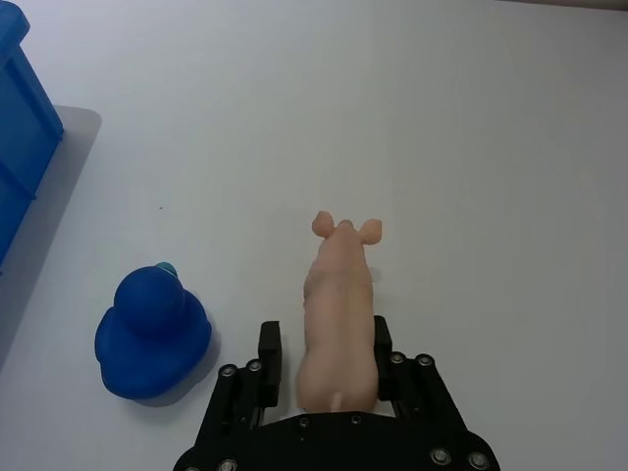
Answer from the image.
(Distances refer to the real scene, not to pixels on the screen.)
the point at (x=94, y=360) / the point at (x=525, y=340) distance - 215 millimeters.
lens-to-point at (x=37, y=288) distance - 192 millimeters.
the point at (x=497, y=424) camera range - 178 millimeters.
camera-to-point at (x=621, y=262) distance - 238 millimeters.
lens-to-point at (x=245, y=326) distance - 193 millimeters.
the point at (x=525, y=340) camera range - 203 millimeters.
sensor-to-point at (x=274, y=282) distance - 208 millimeters.
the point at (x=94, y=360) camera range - 176 millimeters.
